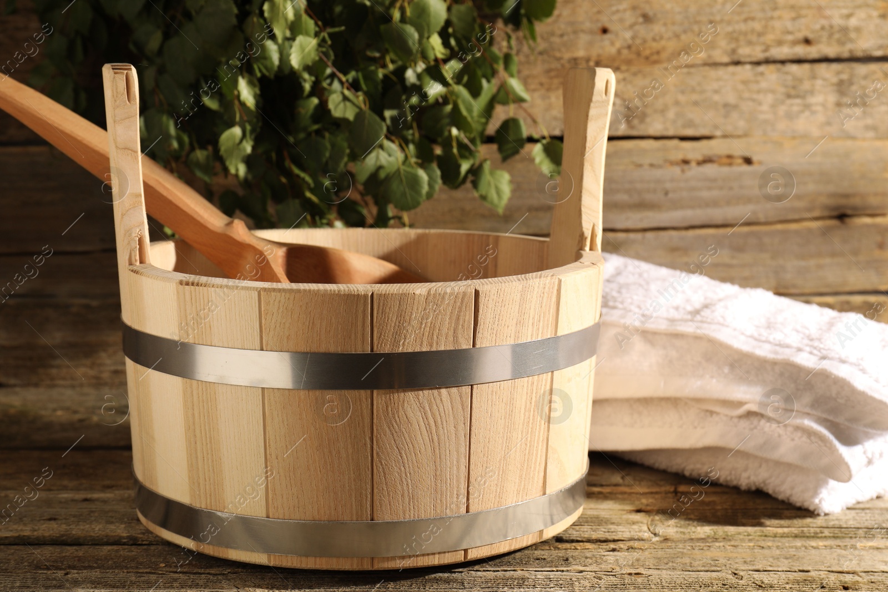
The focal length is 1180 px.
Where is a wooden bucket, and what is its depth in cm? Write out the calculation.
Location: (371, 384)
Opposite edges: (133, 448), (595, 324)
Size in pixels = √((595 − 133)² + (448 − 324)²) = 478 px
True size ≈ 25.4 cm
Distance from the camera = focal length × true size ÷ size in pixels = 1180 × 25.4 ÷ 478 = 62.7 cm
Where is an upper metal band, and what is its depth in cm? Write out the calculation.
Location: (358, 362)
Opposite edges: (131, 359), (593, 355)
Size in pixels = √((593 − 131)² + (359 − 355)²) = 462 px
True size ≈ 24.1 cm
Distance from the camera = focal length × true size ÷ size in pixels = 1180 × 24.1 ÷ 462 = 61.6 cm
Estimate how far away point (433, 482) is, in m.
0.630
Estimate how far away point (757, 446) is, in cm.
75.3
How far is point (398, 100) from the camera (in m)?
0.841
